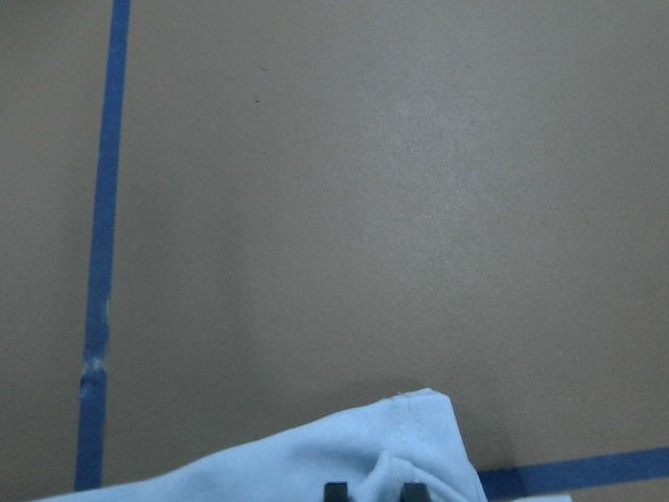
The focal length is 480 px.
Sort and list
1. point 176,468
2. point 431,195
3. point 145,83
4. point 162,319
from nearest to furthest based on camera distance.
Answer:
1. point 176,468
2. point 162,319
3. point 431,195
4. point 145,83

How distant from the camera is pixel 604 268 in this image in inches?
8.25

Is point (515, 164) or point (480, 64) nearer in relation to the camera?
point (515, 164)

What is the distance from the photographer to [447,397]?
177 mm

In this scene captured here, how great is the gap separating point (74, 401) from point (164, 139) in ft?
0.416

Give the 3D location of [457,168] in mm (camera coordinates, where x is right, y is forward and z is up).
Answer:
(58, 231, 38)

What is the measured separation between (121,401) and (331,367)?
8.4 centimetres

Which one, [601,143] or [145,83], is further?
[145,83]

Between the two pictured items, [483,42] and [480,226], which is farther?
[483,42]

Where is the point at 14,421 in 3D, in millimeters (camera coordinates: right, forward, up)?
(-126, 188, -68)

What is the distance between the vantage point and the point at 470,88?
0.250 metres

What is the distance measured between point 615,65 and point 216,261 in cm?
22.8

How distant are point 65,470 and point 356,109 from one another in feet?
0.662

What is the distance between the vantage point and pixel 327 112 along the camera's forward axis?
246 mm

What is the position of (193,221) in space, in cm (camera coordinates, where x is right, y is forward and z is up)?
(-6.5, 22.3, 1.3)

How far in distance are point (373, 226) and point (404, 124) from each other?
0.059 metres

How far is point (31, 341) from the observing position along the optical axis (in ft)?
0.660

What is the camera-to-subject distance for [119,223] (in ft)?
0.732

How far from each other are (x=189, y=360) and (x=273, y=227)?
0.222 feet

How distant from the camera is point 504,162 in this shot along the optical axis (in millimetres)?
232

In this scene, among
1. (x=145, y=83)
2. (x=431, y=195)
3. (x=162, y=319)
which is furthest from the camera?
(x=145, y=83)

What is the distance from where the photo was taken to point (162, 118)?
0.246 m

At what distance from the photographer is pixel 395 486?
6.31 inches
